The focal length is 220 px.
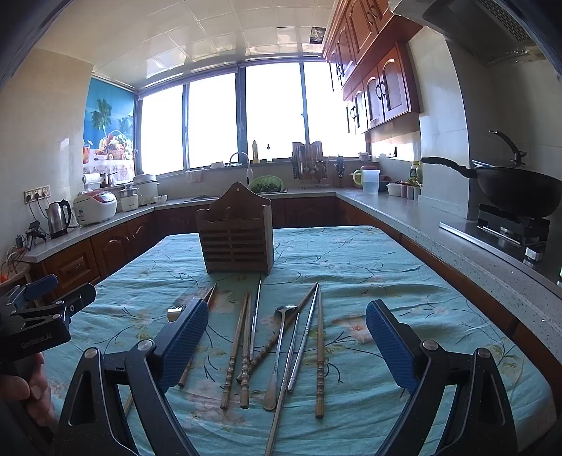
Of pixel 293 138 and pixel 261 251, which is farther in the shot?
pixel 293 138

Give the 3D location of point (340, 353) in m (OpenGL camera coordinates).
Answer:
(0.064, -0.131, -0.222)

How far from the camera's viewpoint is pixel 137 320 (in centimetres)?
27.8

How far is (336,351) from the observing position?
0.225m

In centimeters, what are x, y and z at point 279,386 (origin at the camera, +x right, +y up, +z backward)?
(-0.6, -14.8, -18.4)

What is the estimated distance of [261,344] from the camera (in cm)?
24.6

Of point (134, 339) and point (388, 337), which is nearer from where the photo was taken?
point (388, 337)

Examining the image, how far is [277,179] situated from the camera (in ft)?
5.891

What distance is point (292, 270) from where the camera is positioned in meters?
0.444

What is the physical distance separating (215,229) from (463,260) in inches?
19.35

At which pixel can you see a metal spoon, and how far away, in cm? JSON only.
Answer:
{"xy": [279, 350], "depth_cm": 23.2}

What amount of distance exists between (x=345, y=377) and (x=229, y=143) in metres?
2.309

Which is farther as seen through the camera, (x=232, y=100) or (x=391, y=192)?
(x=232, y=100)

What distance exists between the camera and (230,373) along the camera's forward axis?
0.646 ft

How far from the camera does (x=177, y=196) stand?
6.632ft

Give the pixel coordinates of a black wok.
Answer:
[516, 187]

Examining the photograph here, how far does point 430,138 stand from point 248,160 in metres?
1.480

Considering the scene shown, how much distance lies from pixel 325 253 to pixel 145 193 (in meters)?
1.883

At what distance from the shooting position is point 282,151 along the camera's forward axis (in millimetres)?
2070
